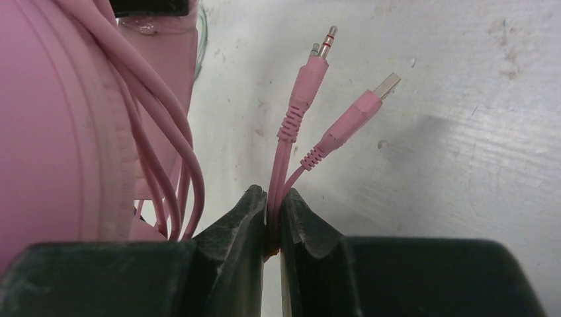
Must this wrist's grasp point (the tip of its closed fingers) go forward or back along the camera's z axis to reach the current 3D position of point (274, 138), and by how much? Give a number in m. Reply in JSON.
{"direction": "forward", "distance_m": 0.069}

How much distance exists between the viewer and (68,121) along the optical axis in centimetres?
7.1

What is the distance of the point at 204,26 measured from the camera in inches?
12.35

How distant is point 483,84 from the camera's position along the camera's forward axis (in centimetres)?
13.0

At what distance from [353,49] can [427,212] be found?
0.106 metres

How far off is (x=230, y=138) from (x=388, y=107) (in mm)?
142

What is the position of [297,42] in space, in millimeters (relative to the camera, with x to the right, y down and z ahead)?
(14, -86, 214)

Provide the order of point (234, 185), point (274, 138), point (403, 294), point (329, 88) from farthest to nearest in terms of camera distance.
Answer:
point (234, 185) > point (274, 138) > point (329, 88) > point (403, 294)

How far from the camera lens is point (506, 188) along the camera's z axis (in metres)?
0.120

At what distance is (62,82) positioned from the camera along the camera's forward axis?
71mm

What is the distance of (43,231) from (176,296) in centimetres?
6.4

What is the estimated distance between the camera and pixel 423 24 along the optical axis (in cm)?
15.2

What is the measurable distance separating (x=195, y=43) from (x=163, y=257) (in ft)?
0.611

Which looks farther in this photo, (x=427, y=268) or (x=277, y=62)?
(x=277, y=62)

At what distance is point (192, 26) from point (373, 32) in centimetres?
11.3

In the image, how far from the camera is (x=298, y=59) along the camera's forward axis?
21.1cm

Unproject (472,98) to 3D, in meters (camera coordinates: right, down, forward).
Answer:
(0.090, -0.028, 0.132)

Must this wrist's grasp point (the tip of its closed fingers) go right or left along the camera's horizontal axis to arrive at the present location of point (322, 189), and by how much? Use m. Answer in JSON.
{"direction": "right", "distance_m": 0.031}

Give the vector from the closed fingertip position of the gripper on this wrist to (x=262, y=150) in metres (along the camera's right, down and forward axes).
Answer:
(-0.010, -0.024, 0.076)

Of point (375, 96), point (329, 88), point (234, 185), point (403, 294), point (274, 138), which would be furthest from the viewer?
point (234, 185)

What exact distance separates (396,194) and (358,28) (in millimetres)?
106

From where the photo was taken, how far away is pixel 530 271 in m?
0.111

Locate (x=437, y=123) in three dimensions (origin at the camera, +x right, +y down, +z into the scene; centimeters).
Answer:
(7.9, -1.7, 14.1)

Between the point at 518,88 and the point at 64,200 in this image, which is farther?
the point at 518,88

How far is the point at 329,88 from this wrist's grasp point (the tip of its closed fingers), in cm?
8.4

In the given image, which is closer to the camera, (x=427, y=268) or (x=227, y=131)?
(x=427, y=268)

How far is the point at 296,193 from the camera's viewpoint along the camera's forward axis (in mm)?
129
